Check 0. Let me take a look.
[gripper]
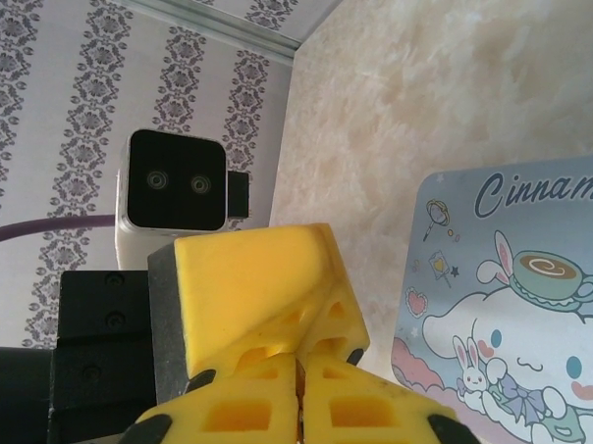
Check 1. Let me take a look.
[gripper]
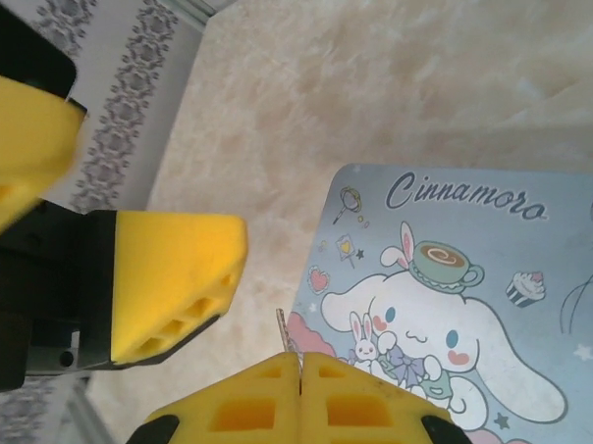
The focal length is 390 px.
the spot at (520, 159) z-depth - 25.0 centimetres
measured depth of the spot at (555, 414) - 14.1 centimetres
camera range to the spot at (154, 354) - 14.0 centimetres
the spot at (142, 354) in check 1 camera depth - 13.5 centimetres
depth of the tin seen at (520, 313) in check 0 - 16.7 centimetres
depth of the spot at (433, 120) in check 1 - 30.7 centimetres
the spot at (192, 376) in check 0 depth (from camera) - 8.3 centimetres
